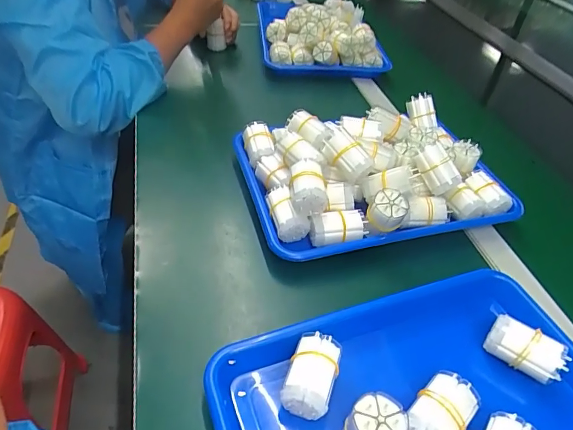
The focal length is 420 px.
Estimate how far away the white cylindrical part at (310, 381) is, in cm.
35.6
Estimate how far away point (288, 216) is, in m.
0.47
